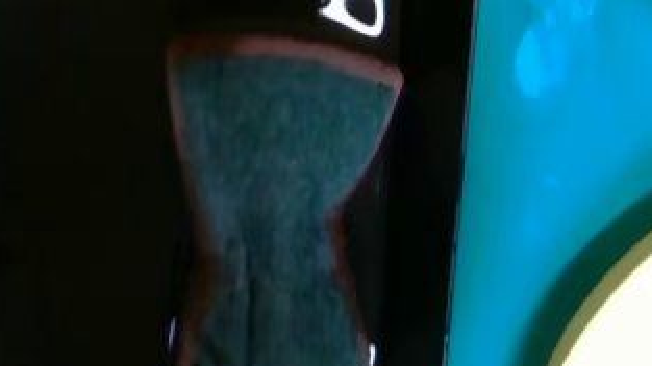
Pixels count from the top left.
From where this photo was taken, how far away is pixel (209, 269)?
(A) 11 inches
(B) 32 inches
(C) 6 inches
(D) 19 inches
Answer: C
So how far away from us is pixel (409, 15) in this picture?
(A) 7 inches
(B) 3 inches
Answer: A
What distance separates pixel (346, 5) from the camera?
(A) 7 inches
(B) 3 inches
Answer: A
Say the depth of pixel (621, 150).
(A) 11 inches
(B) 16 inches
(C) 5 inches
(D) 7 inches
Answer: D
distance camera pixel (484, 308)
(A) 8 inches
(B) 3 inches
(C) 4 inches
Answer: A
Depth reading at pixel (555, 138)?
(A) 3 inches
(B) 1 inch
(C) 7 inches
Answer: C
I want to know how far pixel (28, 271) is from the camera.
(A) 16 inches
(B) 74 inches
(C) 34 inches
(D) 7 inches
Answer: D
